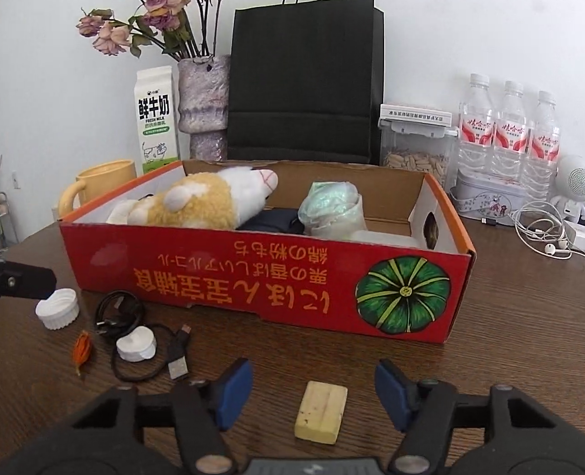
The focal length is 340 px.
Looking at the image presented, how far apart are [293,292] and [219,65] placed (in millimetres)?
504

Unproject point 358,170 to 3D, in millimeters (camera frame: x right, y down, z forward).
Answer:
(79, -82, 400)

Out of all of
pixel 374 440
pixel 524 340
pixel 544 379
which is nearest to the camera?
pixel 374 440

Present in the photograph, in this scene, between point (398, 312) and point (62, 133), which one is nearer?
point (398, 312)

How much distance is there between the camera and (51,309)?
224mm

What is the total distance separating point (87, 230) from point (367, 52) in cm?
43.4

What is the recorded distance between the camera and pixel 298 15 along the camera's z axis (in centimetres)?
47.1

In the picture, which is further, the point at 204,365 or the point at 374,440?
the point at 204,365

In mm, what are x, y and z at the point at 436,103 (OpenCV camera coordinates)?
(248, -247, 529)

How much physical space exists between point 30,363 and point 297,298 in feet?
0.707

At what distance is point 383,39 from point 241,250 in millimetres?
518

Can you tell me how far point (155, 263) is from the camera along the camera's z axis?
23.7 cm

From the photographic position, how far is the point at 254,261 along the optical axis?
0.215 m

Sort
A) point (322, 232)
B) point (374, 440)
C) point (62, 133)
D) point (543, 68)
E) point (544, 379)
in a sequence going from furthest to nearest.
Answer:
1. point (62, 133)
2. point (543, 68)
3. point (322, 232)
4. point (544, 379)
5. point (374, 440)

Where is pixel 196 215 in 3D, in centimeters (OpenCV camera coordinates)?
(-6.9, -1.7, 23.4)

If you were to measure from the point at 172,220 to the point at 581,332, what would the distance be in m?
0.357

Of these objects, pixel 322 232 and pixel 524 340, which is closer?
pixel 524 340

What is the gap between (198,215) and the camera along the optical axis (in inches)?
9.25

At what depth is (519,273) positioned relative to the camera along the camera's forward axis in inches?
11.93

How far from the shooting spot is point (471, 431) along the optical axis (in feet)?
0.465

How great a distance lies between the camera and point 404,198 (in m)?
0.399

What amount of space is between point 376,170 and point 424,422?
1.179ft

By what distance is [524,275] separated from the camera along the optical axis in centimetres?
29.8
